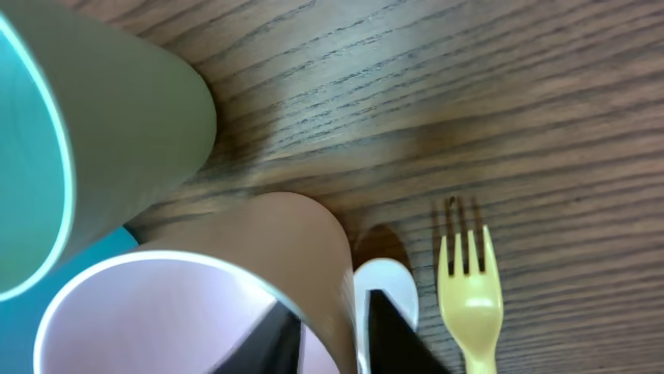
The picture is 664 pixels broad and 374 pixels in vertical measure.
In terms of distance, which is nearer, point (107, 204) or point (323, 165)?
point (107, 204)

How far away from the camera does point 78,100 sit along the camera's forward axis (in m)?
0.07

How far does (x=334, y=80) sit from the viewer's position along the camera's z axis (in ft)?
0.43

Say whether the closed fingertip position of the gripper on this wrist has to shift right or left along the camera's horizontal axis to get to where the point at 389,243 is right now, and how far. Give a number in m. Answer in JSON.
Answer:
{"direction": "right", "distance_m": 0.026}

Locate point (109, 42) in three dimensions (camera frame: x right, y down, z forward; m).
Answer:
(-0.054, -0.035, 0.082)

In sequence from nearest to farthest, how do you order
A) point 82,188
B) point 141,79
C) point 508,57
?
1. point 82,188
2. point 141,79
3. point 508,57

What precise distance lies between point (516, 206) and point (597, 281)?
46mm

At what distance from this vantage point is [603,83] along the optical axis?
0.12 m

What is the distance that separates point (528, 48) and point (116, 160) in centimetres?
13.4

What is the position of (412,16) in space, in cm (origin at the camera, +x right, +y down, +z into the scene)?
(3.0, -6.2, 12.2)

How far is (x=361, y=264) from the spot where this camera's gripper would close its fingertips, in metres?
0.06

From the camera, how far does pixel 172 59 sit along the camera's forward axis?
12.0cm

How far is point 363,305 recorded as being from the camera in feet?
0.47

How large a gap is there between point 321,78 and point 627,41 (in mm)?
107

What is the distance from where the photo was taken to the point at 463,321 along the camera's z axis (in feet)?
0.46

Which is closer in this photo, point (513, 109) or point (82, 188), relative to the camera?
point (82, 188)

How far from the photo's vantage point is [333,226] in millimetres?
134

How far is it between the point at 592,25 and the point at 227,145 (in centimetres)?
14.3

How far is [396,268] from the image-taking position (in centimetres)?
13.5

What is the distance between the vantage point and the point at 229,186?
0.495ft

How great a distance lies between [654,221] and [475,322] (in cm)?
7.7

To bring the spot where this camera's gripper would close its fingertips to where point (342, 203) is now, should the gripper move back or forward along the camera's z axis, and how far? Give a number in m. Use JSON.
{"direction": "forward", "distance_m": 0.050}

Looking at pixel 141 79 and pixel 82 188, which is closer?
pixel 82 188

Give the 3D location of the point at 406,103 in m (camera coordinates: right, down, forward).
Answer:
(0.030, -0.032, 0.130)

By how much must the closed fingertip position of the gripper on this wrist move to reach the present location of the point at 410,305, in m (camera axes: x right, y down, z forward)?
(0.034, 0.016, 0.046)

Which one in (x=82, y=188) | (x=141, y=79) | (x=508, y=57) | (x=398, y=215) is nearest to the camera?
(x=82, y=188)

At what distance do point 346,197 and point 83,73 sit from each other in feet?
0.32
